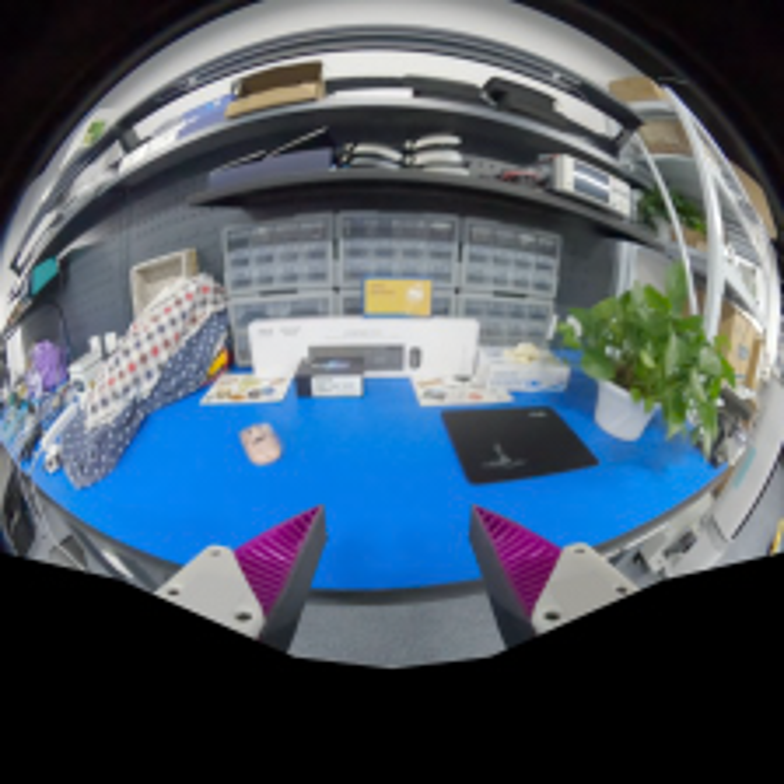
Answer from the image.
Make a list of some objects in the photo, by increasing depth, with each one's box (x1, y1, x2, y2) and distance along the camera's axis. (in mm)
- pink computer mouse: [242, 424, 284, 466], 464 mm
- black mouse pad: [441, 406, 598, 483], 500 mm
- checkered fabric: [84, 273, 228, 430], 556 mm
- small black box: [294, 357, 364, 396], 615 mm
- yellow box: [364, 280, 430, 318], 639 mm
- clear plastic drawer cabinet: [224, 214, 332, 298], 643 mm
- white keyboard box: [248, 315, 480, 378], 696 mm
- cardboard box: [130, 248, 200, 318], 734 mm

